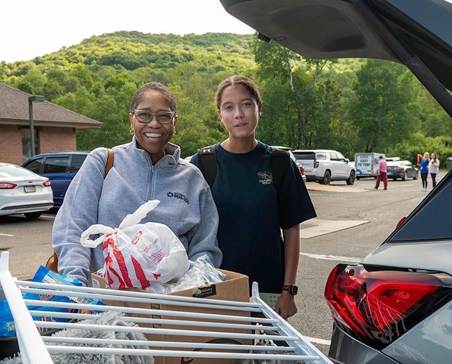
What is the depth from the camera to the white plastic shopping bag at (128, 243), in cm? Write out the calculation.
Opposite edges: (103, 277), (181, 243)
True span across the line of sight ≈ 28.1 cm
Apparent span = √((181 − 103)² + (277 − 243)²) = 85 px
Focal length ≈ 460 px
Distance from the camera = focal length × true span / apparent span = 460 × 28.1 / 85 = 152.1 cm
